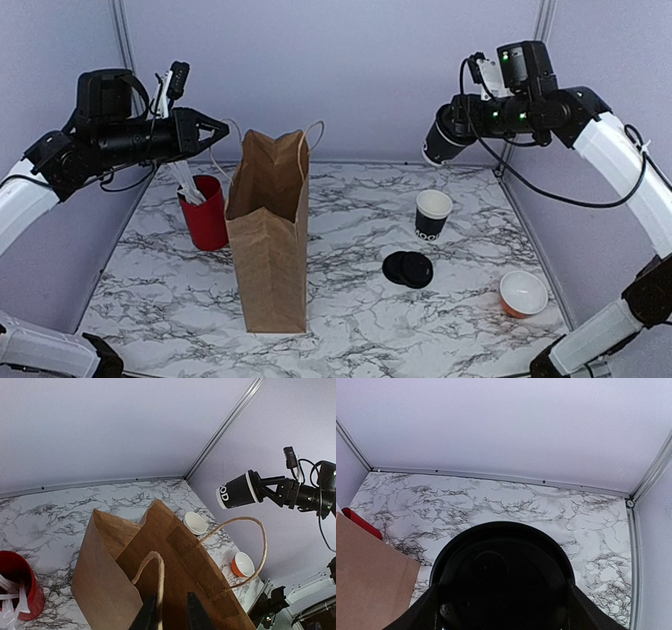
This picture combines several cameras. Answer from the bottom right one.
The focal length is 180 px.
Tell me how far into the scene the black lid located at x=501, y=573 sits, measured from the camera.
8.7 centimeters.
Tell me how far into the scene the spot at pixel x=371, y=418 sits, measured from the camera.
50.3 centimeters.
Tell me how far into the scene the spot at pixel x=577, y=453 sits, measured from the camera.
47.2 centimeters.
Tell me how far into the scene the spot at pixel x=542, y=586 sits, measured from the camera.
8.5 centimeters.
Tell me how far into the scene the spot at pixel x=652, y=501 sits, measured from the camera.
42.9 centimeters.
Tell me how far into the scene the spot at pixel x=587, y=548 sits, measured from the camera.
44.5 centimeters.
